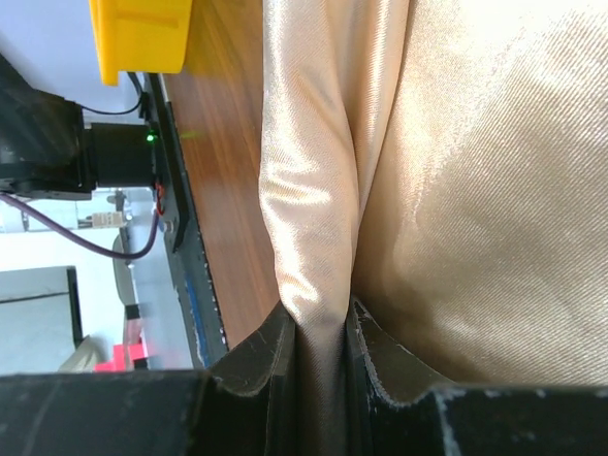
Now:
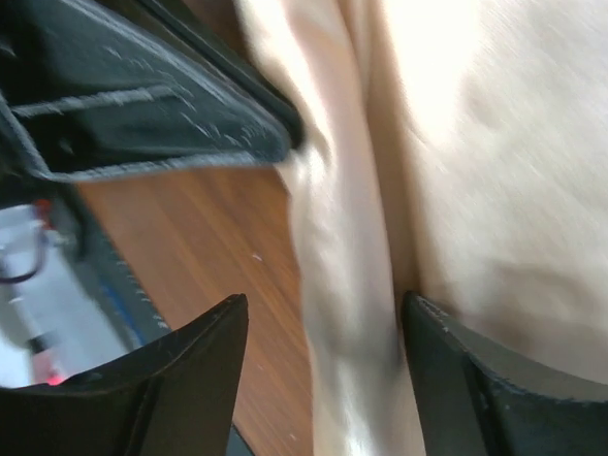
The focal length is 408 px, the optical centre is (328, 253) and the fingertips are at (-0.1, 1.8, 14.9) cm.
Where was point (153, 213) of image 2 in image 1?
[238, 225]
